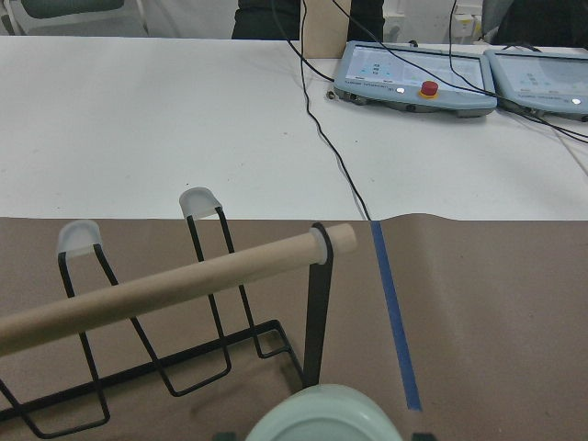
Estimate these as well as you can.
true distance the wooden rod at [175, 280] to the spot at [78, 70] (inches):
35.0
